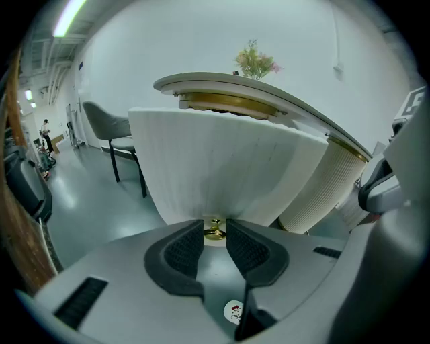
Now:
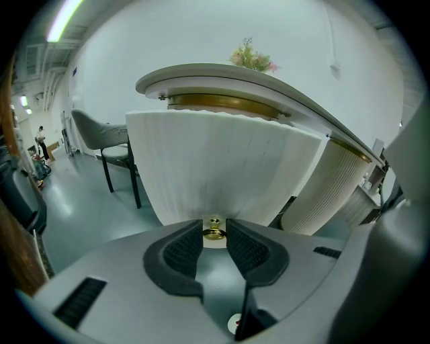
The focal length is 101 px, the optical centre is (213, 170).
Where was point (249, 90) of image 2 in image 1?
[250, 93]
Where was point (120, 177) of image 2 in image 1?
[126, 169]
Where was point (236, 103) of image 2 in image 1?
[239, 102]
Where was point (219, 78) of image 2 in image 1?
[228, 84]
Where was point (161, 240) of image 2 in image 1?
on the gripper
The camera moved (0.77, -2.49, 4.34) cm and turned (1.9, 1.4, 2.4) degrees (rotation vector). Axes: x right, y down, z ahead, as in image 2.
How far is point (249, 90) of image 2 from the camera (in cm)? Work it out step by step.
Match in image 1: (250, 93)
Lens distortion: too large to triangulate
Estimated depth ≈ 11.9 cm
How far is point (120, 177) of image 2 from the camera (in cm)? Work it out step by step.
Match in image 1: (126, 169)
Lens distortion: too large to triangulate
Estimated depth ≈ 97.7 cm
